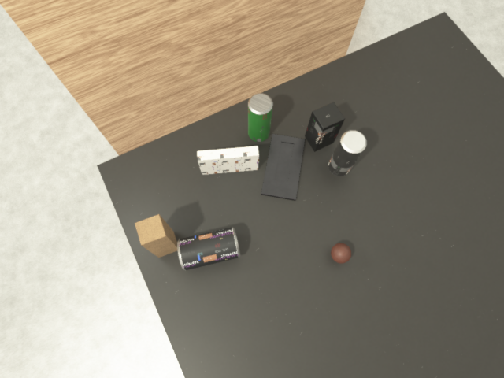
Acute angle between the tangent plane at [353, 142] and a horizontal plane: 0 deg
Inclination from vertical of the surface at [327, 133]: 0 deg
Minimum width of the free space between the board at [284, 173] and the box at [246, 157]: 2 centimeters
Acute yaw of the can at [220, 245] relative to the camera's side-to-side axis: 13 deg
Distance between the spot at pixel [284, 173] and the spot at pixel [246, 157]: 11 centimeters
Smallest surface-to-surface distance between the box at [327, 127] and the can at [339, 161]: 3 centimeters
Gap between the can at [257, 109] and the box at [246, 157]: 5 centimeters
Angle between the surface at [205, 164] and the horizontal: 90 deg
